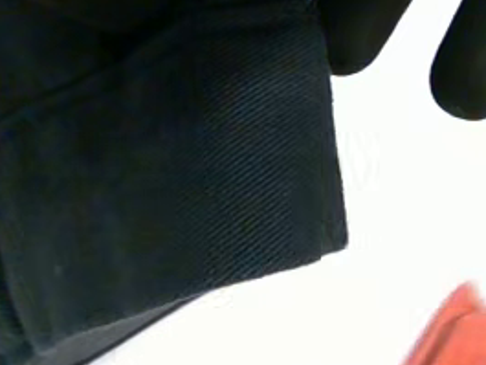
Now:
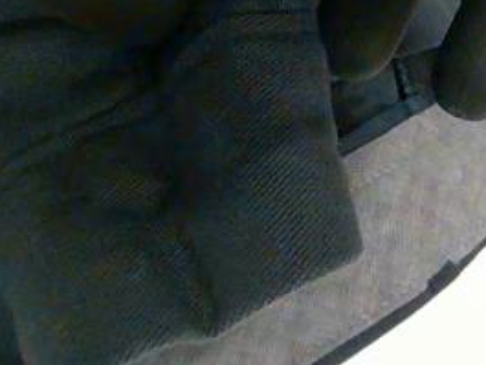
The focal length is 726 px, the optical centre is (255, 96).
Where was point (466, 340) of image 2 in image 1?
out of view
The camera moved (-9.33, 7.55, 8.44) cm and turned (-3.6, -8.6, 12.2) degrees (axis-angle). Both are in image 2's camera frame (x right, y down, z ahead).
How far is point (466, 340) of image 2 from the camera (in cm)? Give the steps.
In image 1: out of view, so can't triangulate
Estimated depth: about 19.7 cm
